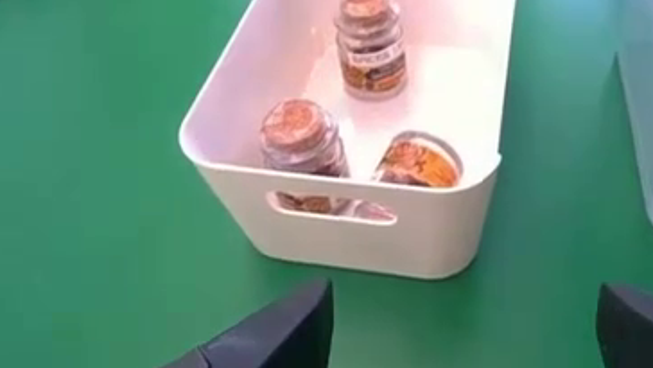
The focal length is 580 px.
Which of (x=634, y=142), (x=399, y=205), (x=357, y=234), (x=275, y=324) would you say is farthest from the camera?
(x=634, y=142)

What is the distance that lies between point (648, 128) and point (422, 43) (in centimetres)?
16.3

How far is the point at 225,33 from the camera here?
448 mm

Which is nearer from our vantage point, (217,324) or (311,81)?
(217,324)

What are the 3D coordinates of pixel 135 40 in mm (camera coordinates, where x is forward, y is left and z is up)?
(458, 140, 106)

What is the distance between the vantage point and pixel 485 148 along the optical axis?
33.3cm

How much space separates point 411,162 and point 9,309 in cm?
22.1

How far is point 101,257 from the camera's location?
33.1 centimetres

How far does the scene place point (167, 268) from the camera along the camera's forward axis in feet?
1.047

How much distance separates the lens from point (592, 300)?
26.5 cm

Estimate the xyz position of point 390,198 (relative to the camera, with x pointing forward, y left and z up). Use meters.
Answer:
(0.229, -0.026, -0.006)

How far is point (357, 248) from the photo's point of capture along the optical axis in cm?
27.5

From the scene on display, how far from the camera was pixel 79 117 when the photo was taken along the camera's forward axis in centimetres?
40.9

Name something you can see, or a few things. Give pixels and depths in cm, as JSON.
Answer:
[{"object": "white bin", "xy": [359, 223], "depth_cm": 25.4}]

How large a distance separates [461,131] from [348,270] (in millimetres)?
112

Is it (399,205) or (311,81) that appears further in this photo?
(311,81)

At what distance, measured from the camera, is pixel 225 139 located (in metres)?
0.288

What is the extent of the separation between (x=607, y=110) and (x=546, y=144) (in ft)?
0.163
